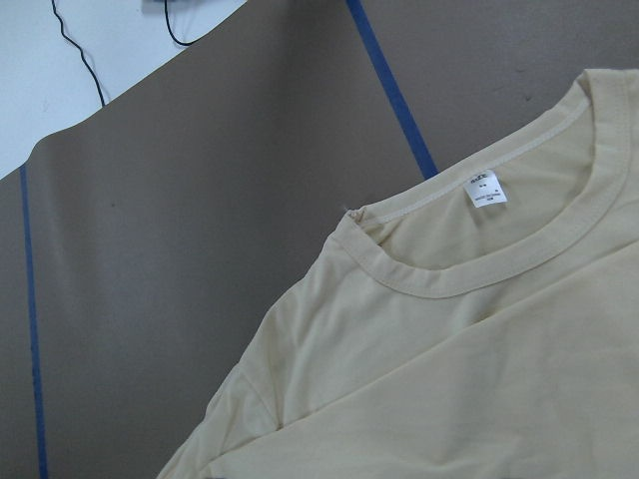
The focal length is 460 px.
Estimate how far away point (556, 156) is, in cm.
28.1
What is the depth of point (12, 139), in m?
0.731
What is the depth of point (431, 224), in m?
0.304
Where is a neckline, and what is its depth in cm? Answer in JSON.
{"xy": [597, 89], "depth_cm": 27.5}
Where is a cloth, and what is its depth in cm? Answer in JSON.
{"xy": [455, 338], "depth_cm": 27.6}
